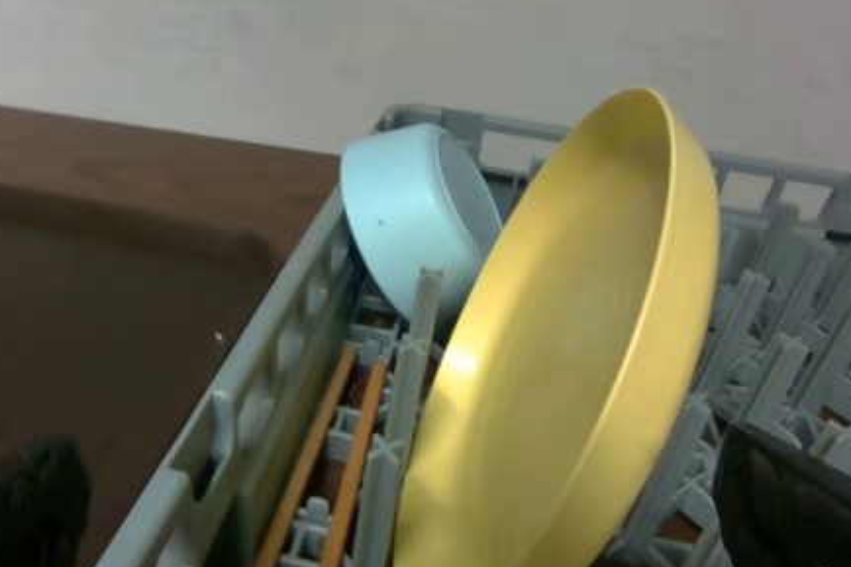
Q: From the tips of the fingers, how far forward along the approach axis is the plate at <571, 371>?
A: 0.125 m
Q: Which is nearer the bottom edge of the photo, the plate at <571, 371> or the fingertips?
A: the fingertips
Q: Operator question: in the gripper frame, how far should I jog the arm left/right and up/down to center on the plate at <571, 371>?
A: 0.067 m to the right, then 0.068 m down
